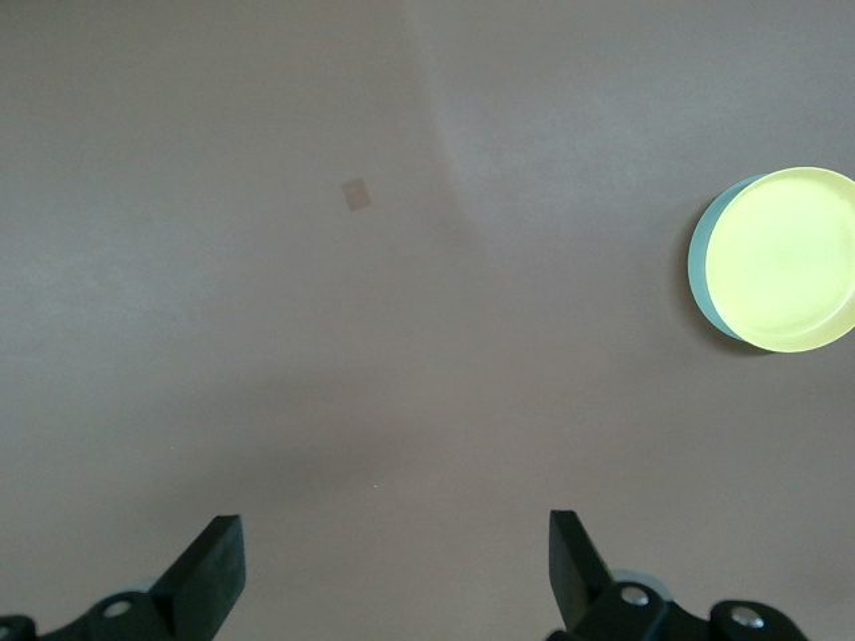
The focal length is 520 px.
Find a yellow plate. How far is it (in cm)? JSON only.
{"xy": [782, 241], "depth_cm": 54.4}
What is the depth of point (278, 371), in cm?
55.9
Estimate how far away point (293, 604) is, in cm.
59.2
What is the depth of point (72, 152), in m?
0.53
